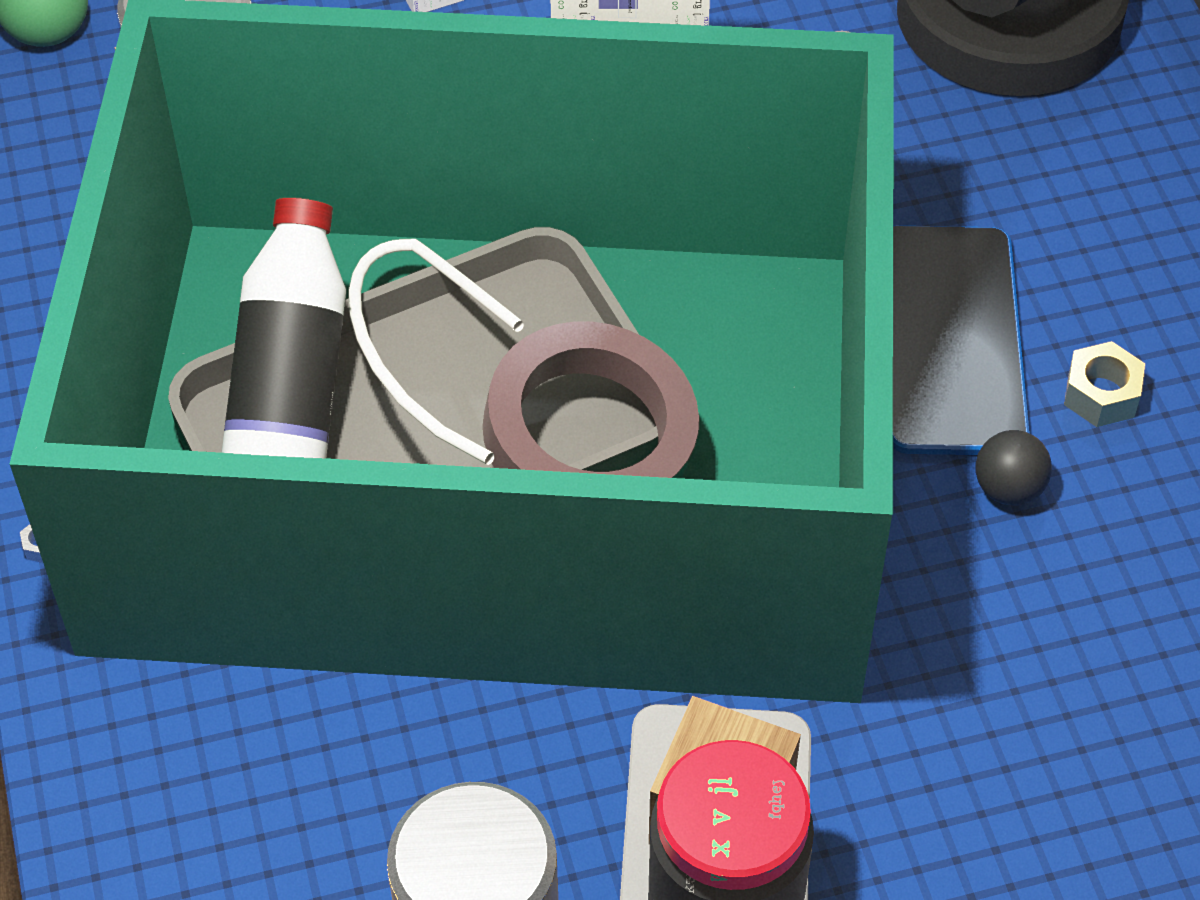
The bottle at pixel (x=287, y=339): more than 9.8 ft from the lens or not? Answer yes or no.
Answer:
No.
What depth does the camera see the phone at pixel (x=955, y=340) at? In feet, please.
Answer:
~4.5 ft.
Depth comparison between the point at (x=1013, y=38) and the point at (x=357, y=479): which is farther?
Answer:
The point at (x=1013, y=38).
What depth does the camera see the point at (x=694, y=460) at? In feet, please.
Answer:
~4.4 ft.
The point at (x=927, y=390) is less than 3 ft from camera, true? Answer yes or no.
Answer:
No.
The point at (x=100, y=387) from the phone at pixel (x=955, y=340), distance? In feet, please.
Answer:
~1.5 ft.
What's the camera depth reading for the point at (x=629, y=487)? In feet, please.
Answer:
~3.7 ft.
